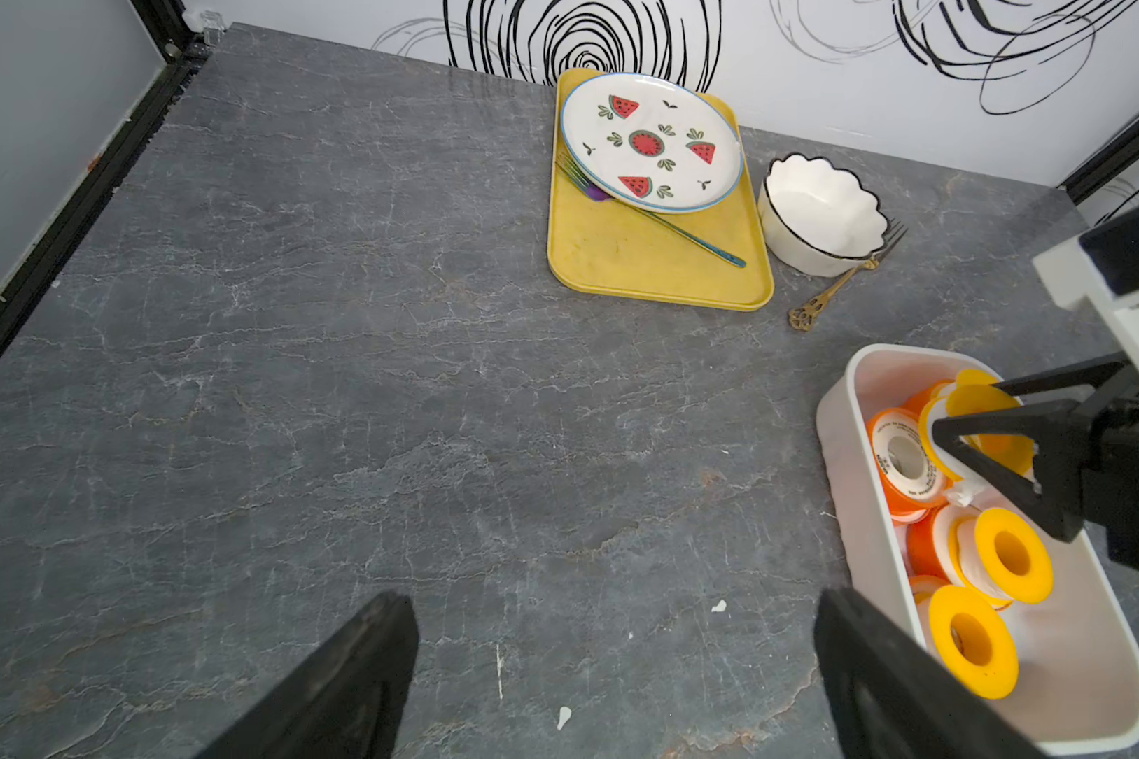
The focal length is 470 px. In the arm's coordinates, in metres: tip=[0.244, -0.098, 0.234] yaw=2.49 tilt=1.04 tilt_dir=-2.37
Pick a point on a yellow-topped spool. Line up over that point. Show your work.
Yellow-topped spool: pixel (970, 643)
Where the gripper would land: (525, 640)
Offset right in the image ≈ 0.281 m
Offset up in the image ≈ -0.004 m
Image right, in the arm's axes = (cos(yaw), sin(yaw)) = (cos(2.49), sin(2.49)) = (-0.795, 0.606)
Image up, in the arm's axes = (-sin(yaw), cos(yaw)) = (-0.606, -0.795)
Move = offset right * image right + offset up * image up = 0.281 * (-0.795, 0.606) + (-0.004) * (-0.606, -0.795) = (-0.221, 0.173) m
New position = tip + move = (0.244, -0.098) + (-0.221, 0.173) = (0.023, 0.075) m
Length of the move = sqrt((-0.221)^2 + 0.173^2) = 0.281 m
Already lined up (within 0.02 m)? 0.281 >= 0.02, so no
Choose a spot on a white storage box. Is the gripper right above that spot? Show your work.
White storage box: pixel (1077, 704)
Where the gripper would land: (525, 640)
Offset right in the image ≈ 0.356 m
Offset up in the image ≈ -0.036 m
Image right, in the arm's axes = (cos(yaw), sin(yaw)) = (cos(2.49), sin(2.49)) = (-0.795, 0.606)
Image up, in the arm's axes = (-sin(yaw), cos(yaw)) = (-0.606, -0.795)
Move = offset right * image right + offset up * image up = 0.356 * (-0.795, 0.606) + (-0.036) * (-0.606, -0.795) = (-0.261, 0.244) m
New position = tip + move = (0.244, -0.098) + (-0.261, 0.244) = (-0.017, 0.146) m
Length of the move = sqrt((-0.261)^2 + 0.244^2) = 0.357 m
Lined up (within 0.02 m)? 0.357 >= 0.02, so no
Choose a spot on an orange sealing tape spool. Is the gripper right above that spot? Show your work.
Orange sealing tape spool: pixel (914, 483)
Where the gripper would land: (525, 640)
Offset right in the image ≈ 0.266 m
Offset up in the image ≈ 0.090 m
Image right, in the arm's axes = (cos(yaw), sin(yaw)) = (cos(2.49), sin(2.49)) = (-0.795, 0.606)
Image up, in the arm's axes = (-sin(yaw), cos(yaw)) = (-0.606, -0.795)
Move = offset right * image right + offset up * image up = 0.266 * (-0.795, 0.606) + 0.090 * (-0.606, -0.795) = (-0.266, 0.090) m
New position = tip + move = (0.244, -0.098) + (-0.266, 0.090) = (-0.022, -0.008) m
Length of the move = sqrt((-0.266)^2 + 0.090^2) = 0.281 m
Lined up (within 0.02 m)? 0.281 >= 0.02, so no
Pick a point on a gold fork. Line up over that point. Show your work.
Gold fork: pixel (802, 317)
Where the gripper would land: (525, 640)
Offset right in the image ≈ 0.246 m
Offset up in the image ≈ 0.255 m
Image right, in the arm's axes = (cos(yaw), sin(yaw)) = (cos(2.49), sin(2.49)) = (-0.795, 0.606)
Image up, in the arm's axes = (-sin(yaw), cos(yaw)) = (-0.606, -0.795)
Move = offset right * image right + offset up * image up = 0.246 * (-0.795, 0.606) + 0.255 * (-0.606, -0.795) = (-0.350, -0.054) m
New position = tip + move = (0.244, -0.098) + (-0.350, -0.054) = (-0.106, -0.152) m
Length of the move = sqrt((-0.350)^2 + (-0.054)^2) = 0.354 m
Already lined up (within 0.02 m)? 0.354 >= 0.02, so no
